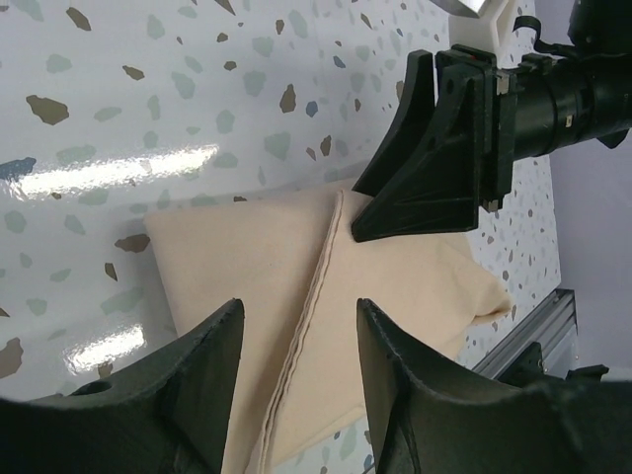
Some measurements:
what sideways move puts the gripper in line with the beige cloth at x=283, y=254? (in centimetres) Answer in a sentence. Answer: Taken left-right from the claw, the beige cloth is located 1.7 cm to the left.
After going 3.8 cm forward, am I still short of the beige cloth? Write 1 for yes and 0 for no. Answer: 1
